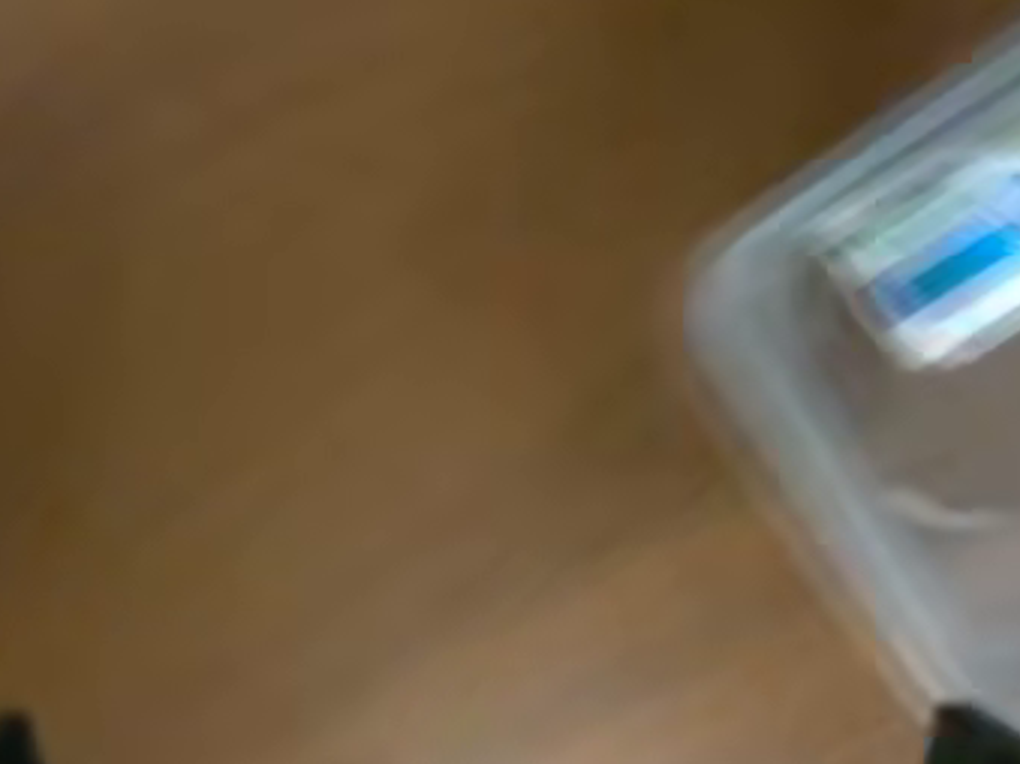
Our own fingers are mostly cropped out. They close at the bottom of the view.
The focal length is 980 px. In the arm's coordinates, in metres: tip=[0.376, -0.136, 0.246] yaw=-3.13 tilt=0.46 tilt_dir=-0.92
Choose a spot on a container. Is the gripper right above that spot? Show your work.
Container: pixel (853, 548)
Going straight down, the gripper lands at: (700, 448)
Error right in the image ≈ 0.052 m
Error up in the image ≈ -0.032 m
Image right, in the arm's axes = (cos(yaw), sin(yaw)) = (cos(-3.13), sin(-3.13)) = (-1.000, -0.012)
Image up, in the arm's axes = (-sin(yaw), cos(yaw)) = (0.012, -1.000)
Move = error right × image right + error up × image up = 0.052 × (-1.000, -0.012) + (-0.032) × (0.012, -1.000) = (-0.052, 0.031) m
Target = tip + move = (0.376, -0.136) + (-0.052, 0.031) = (0.324, -0.105) m
Length of the move = √((-0.052)² + 0.031²) = 0.061 m
Lined up (within 0.02 m)? 0.061 ≥ 0.02, so no
